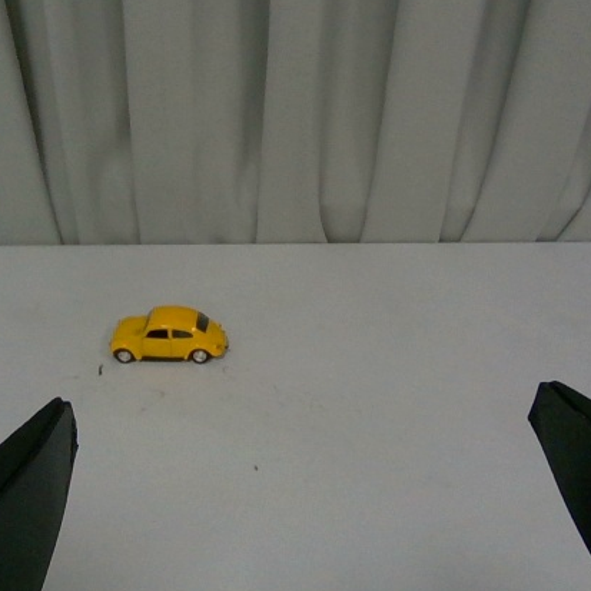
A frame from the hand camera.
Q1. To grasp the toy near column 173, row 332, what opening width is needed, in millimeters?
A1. 48mm.

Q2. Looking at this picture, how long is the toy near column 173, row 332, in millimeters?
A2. 99mm.

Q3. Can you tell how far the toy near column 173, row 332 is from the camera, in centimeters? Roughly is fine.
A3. 48cm.

